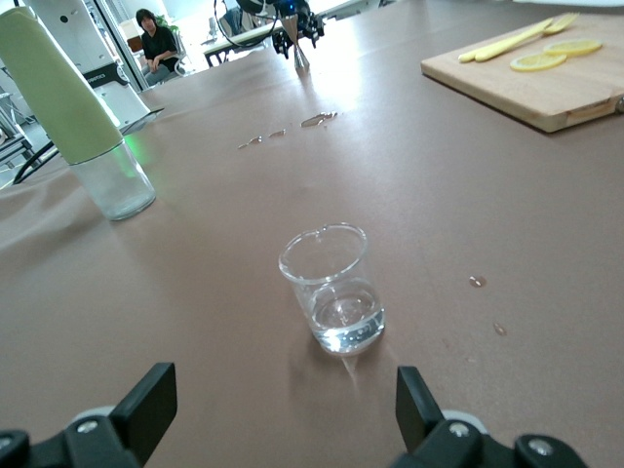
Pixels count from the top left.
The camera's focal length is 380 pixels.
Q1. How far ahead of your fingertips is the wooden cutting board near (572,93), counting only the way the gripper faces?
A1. About 21.6cm

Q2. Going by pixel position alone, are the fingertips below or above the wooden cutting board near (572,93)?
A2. Below

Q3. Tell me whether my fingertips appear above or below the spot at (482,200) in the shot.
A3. Below

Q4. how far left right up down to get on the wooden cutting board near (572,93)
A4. 26.2cm right, 17.3cm up

